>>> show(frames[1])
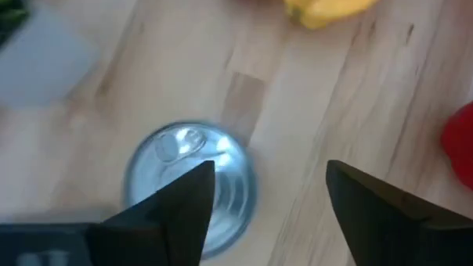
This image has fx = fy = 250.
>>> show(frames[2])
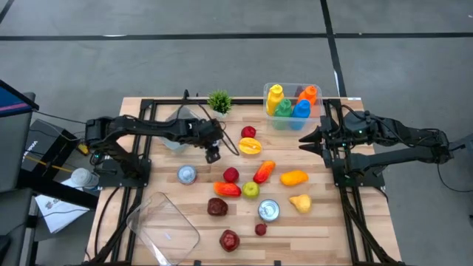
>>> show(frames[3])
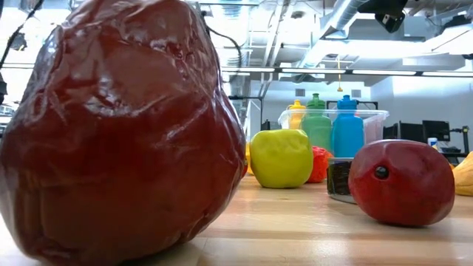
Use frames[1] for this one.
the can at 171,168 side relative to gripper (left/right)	left
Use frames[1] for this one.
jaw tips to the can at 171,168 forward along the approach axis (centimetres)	5.5
